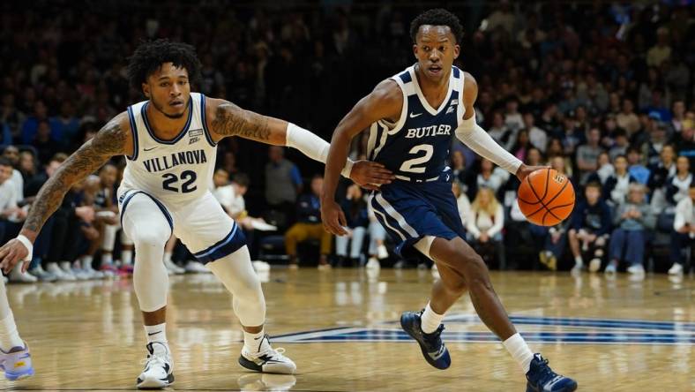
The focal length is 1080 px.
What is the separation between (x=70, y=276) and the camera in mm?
13219

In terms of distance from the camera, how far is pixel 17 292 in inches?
448

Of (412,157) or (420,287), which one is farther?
(420,287)

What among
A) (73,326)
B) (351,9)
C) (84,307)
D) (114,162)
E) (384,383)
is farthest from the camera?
(351,9)

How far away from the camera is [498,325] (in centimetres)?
517

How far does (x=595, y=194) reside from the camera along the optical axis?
14562 mm

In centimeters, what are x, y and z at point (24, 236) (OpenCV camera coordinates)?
(-160, 20, 534)

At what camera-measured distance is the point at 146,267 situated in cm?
545

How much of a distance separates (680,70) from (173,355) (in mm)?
12279

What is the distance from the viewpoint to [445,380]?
5594 millimetres

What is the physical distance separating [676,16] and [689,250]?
15.5 ft

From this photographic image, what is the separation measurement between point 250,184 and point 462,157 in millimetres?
3597

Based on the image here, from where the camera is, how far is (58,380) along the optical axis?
562 centimetres

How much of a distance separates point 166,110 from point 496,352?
2518 mm

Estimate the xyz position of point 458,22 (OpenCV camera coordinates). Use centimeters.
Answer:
(59, -93, 578)

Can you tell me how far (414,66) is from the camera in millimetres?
5820

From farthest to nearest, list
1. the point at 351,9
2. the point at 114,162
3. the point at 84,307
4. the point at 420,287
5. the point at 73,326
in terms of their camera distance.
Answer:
the point at 351,9 → the point at 114,162 → the point at 420,287 → the point at 84,307 → the point at 73,326

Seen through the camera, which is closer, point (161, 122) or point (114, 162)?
point (161, 122)

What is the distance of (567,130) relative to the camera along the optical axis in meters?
16.0

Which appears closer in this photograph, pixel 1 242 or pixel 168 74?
pixel 168 74

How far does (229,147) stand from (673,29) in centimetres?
735

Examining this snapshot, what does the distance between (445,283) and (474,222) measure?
918 centimetres

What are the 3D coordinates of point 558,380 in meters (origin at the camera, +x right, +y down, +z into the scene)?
(0.96, 0.83, 4.89)
